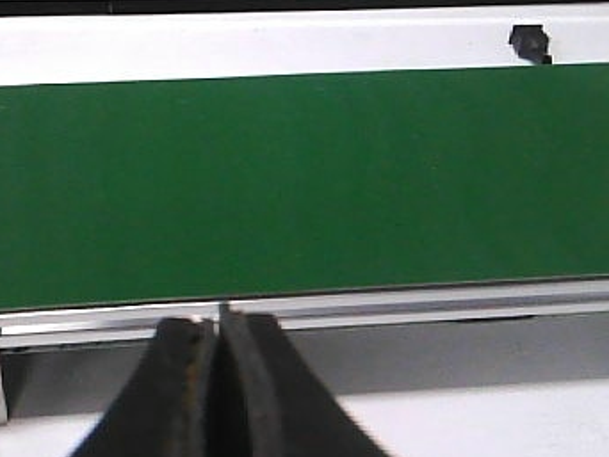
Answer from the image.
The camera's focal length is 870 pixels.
From this vantage point, how far off is point (48, 6)? Round it.
Maybe 61cm.

What's the camera's distance to point (150, 155)? Round it.
Maybe 41cm.

Which is farther away in this picture, point (9, 233) or point (186, 32)?
It would be point (186, 32).

Tell me how far it is between point (9, 233) and point (48, 6). Round it.
Around 30cm, point to point.

what depth is point (6, 256) at
Round it.
Somewhere near 35cm.

Report the depth value at point (401, 24). Round it.
It's 64cm away.

What's the distance to point (383, 68) from the camera position? Round it.
It's about 59cm away.

If you measured straight from point (150, 155) to point (186, 32) with a ruler, what would you get? Round it.
Looks like 23cm.

